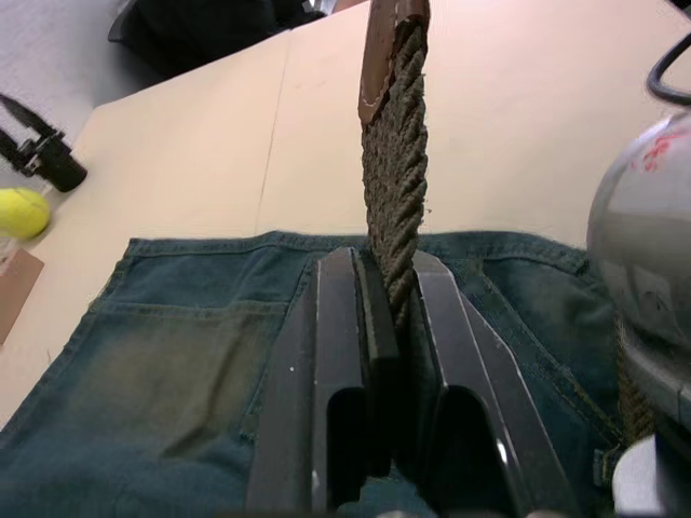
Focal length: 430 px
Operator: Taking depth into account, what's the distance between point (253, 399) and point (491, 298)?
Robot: 17.2 cm
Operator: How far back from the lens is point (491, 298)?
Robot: 27.6 cm
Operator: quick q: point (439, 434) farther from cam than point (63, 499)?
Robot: No
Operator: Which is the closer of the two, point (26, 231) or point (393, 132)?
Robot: Point (393, 132)
